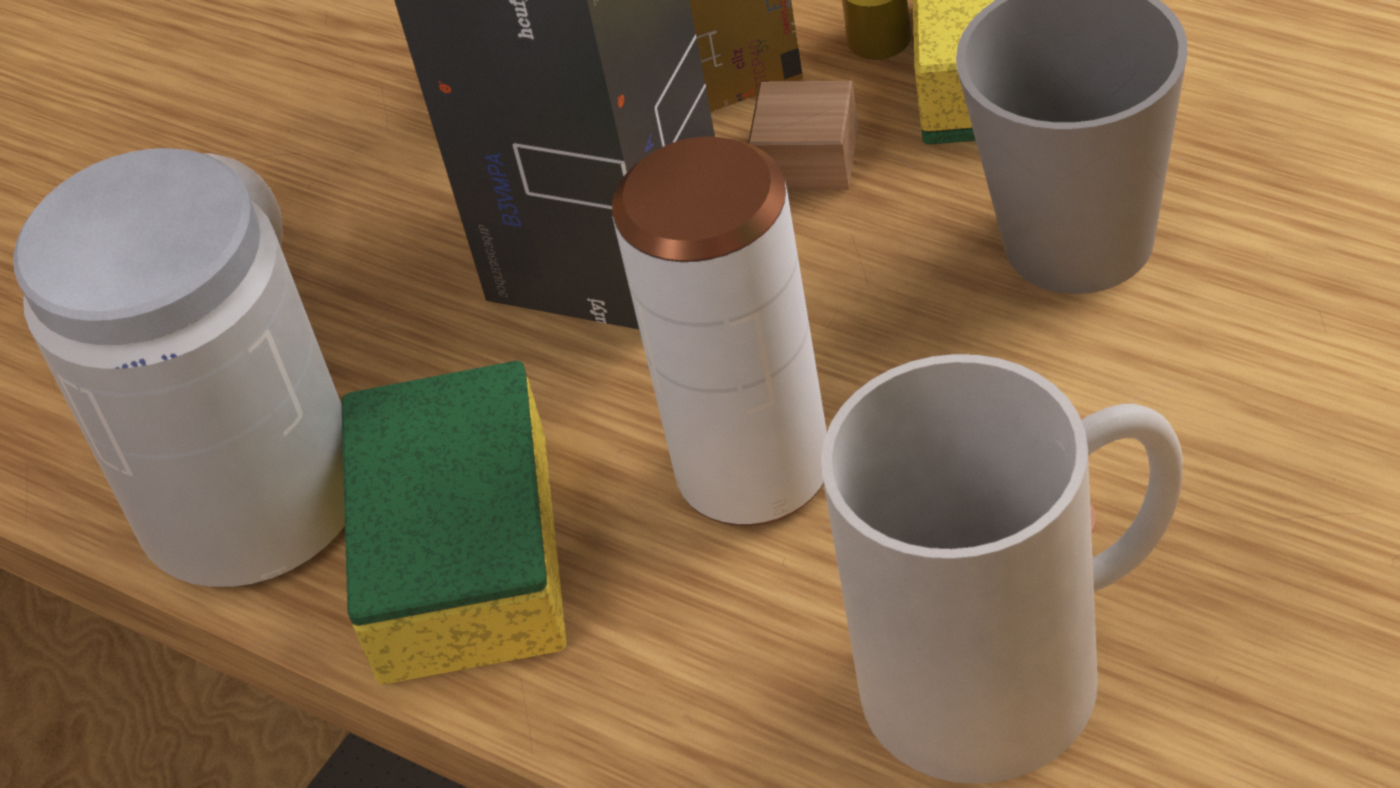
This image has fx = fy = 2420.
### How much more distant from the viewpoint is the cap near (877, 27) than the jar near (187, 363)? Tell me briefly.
About 205 mm further away.

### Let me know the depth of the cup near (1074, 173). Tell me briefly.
Its depth is about 804 mm.

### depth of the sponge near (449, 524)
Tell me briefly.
That's 778 mm.

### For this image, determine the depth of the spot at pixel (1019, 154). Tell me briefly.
Depth: 805 mm.

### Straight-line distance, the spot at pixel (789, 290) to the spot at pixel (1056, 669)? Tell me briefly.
Just about 141 mm.

